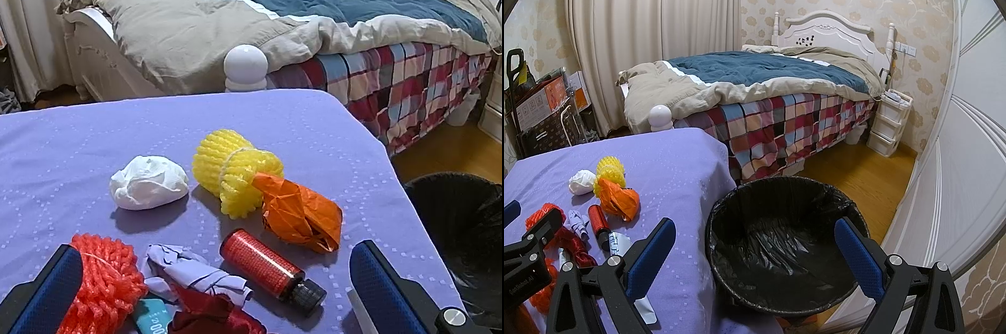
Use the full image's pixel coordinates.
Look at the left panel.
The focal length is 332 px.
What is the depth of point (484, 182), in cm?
35.1
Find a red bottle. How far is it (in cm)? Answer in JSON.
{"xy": [270, 269], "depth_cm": 18.5}
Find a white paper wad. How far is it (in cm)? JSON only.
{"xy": [149, 189], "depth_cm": 23.5}
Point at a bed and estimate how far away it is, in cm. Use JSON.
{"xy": [319, 21], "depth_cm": 51.2}
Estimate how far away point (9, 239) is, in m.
0.23
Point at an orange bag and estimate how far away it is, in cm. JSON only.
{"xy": [300, 217], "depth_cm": 19.6}
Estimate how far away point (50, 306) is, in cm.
8.1
